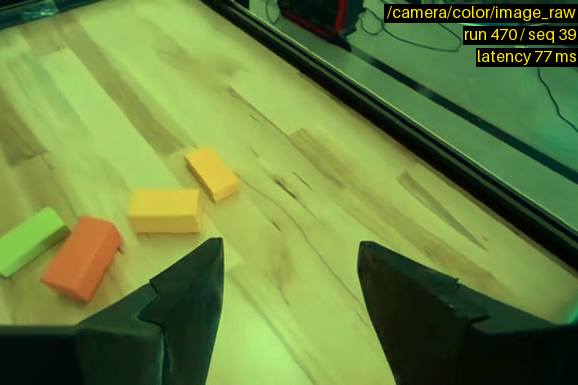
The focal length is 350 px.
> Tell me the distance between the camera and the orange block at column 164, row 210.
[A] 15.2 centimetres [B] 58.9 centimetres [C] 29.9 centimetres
C
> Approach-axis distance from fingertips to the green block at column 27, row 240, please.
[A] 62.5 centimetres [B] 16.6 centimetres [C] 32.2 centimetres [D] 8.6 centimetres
B
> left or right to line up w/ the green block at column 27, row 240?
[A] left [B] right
A
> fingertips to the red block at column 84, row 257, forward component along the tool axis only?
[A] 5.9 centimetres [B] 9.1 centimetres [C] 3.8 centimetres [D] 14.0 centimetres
D
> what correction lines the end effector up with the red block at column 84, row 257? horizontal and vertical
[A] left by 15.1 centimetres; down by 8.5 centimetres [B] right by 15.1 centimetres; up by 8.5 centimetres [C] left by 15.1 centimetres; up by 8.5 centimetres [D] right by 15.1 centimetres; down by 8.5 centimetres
A
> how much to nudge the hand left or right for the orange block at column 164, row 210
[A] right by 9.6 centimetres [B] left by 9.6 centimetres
B
